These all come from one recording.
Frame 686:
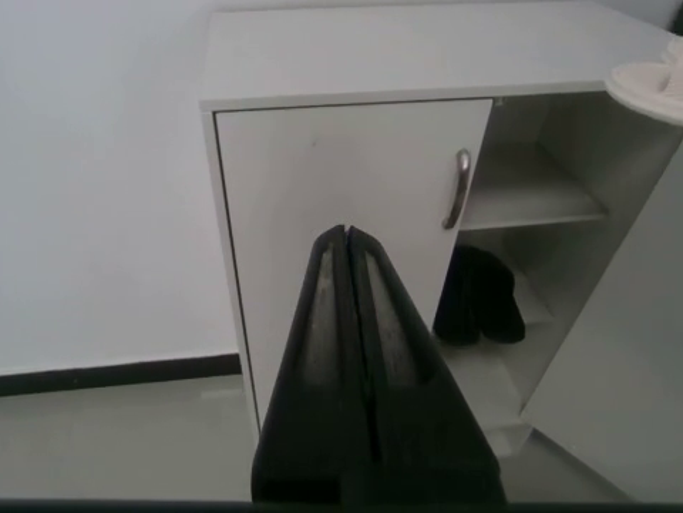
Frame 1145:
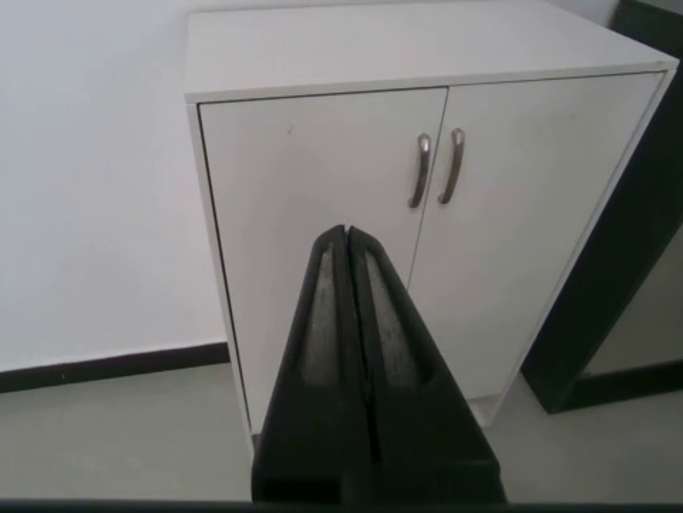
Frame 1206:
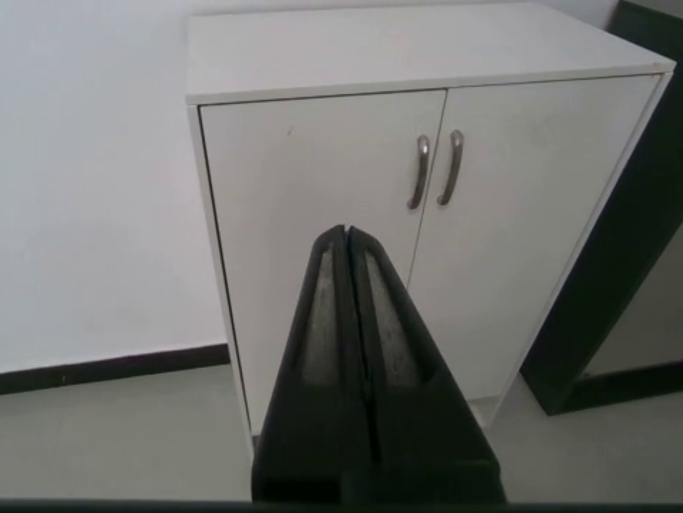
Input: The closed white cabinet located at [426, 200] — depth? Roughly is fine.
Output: 566mm.
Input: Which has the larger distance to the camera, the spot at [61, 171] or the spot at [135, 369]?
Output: The spot at [135, 369].
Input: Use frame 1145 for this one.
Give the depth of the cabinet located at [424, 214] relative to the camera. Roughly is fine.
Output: 578mm.
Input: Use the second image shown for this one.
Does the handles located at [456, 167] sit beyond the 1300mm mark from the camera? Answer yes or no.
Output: No.
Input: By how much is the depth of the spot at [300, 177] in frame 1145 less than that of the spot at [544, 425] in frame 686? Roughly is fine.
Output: 387mm.
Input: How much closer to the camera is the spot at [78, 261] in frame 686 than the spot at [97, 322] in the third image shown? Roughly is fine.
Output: 151mm.
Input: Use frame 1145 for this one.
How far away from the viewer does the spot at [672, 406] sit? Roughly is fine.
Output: 1163mm.
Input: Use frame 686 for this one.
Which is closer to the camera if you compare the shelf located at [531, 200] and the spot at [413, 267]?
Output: The spot at [413, 267].
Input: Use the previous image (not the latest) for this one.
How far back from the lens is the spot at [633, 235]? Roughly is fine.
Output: 818mm.
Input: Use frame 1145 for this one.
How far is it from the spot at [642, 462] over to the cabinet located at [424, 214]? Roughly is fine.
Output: 900mm.
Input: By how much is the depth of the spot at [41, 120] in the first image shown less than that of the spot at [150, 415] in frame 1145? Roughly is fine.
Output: 382mm.
